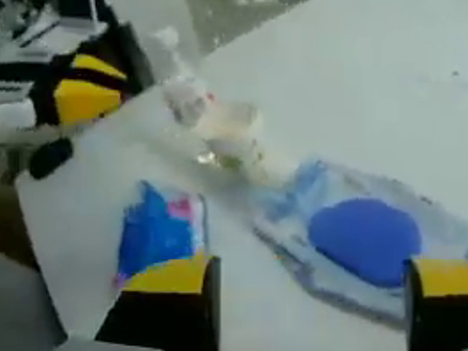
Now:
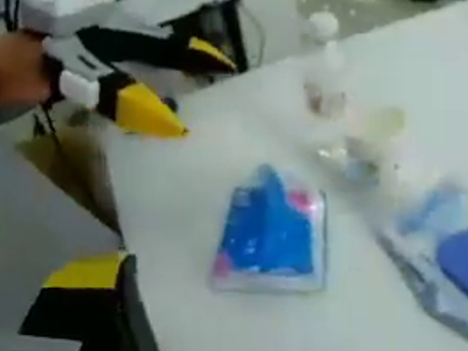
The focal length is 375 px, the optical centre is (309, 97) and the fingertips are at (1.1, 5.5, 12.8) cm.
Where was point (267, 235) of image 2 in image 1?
[151, 245]
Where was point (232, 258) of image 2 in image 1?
[126, 272]
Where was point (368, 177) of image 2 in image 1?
[237, 173]
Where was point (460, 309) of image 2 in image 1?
[337, 283]
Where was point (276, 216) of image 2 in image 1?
[158, 226]
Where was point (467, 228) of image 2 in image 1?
[338, 203]
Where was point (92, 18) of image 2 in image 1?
out of view
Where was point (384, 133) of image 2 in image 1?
[235, 129]
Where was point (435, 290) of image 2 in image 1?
[311, 268]
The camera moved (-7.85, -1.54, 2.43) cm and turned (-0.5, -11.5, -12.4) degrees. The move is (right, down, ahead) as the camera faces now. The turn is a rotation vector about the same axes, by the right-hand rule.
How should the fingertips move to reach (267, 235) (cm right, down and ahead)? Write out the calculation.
Match in image 1: (151, 245)
Lens distortion: too large to triangulate
Estimated depth ≈ 32.6 cm
Right of the camera ≈ -3.8 cm
Down from the camera ≈ 12.7 cm
From the fingertips = (right, down, depth) − fingertips = (-3.8, 12.7, 32.6) − (1.1, 5.5, 12.8) = (-4.9, 7.2, 19.8) cm
Between the fingers? no
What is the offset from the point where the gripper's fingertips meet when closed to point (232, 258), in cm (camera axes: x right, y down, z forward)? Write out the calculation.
Match in image 1: (126, 272)
Lens distortion: too large to triangulate
Estimated depth ≈ 32.2 cm
Right of the camera ≈ -7.2 cm
Down from the camera ≈ 15.1 cm
From the fingertips = (right, down, depth) − fingertips = (-7.2, 15.1, 32.2) − (1.1, 5.5, 12.8) = (-8.3, 9.6, 19.4) cm
Between the fingers? no
